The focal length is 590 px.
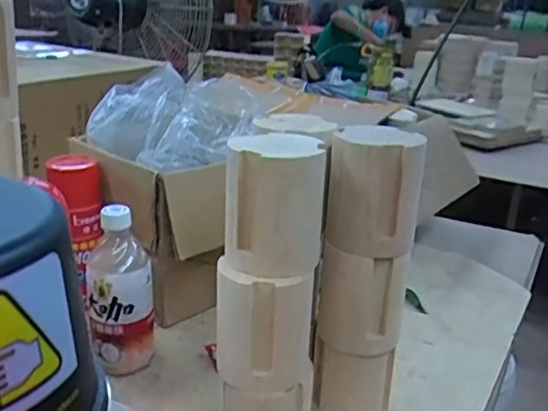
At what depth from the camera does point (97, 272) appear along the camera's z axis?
0.61 m

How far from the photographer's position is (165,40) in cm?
165.3

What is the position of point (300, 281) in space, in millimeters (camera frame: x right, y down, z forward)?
(21, 61, 471)

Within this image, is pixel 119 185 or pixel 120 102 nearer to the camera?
pixel 119 185

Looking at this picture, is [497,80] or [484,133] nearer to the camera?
[484,133]

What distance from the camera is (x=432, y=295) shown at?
2.783ft

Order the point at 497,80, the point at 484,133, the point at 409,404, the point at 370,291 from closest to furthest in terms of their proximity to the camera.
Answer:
1. the point at 370,291
2. the point at 409,404
3. the point at 484,133
4. the point at 497,80

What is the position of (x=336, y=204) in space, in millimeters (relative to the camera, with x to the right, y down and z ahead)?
(54, -1, 503)

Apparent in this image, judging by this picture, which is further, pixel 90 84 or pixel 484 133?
pixel 484 133

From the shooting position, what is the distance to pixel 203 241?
0.66 metres

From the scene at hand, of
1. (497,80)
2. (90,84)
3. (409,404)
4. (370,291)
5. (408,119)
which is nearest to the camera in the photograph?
(370,291)

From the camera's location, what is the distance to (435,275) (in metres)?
0.92

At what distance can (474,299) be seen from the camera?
33.65 inches

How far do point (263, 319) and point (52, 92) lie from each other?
2.546 ft

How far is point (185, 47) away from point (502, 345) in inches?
47.61

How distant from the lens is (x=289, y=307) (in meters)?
0.47

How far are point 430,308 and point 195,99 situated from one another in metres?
0.44

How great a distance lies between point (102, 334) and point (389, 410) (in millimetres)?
314

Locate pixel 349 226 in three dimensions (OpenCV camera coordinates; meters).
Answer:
(0.064, 0.018, 0.502)

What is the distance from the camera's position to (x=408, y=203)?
1.656 feet

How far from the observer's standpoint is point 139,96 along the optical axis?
32.05 inches

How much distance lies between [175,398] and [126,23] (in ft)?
3.89

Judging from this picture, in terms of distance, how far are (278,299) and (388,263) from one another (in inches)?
4.48
